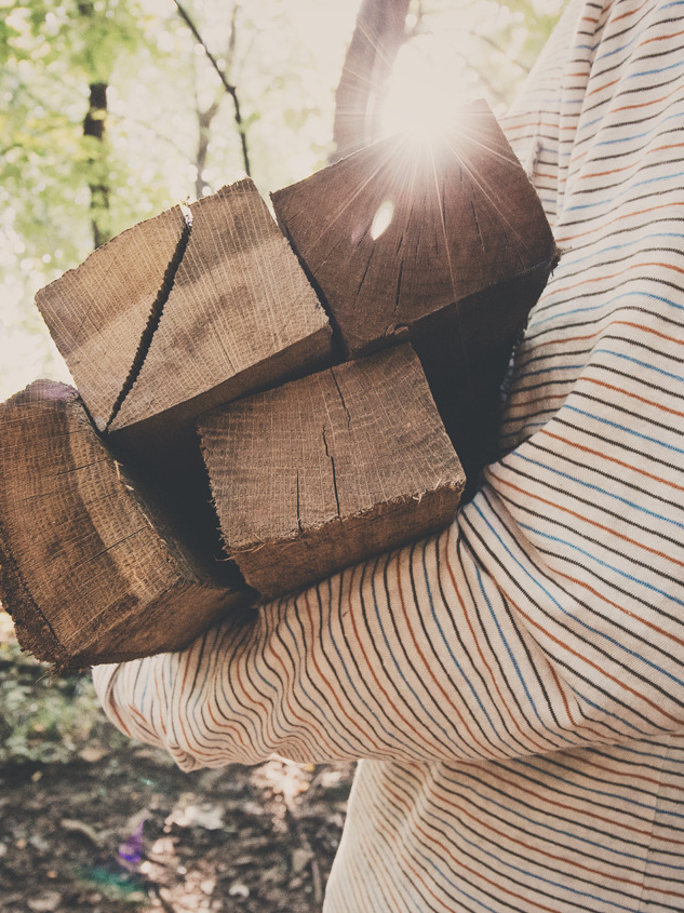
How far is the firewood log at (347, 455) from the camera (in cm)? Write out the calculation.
Endpoints: (216, 515), (443, 424)
True size ≈ 27.6 cm
Apparent size = √((443 - 216)² + (515 - 424)²) = 245 px
Focal length ≈ 640 px
Depth = focal length × true size / apparent size = 640 × 27.6 / 245 = 72.1 cm
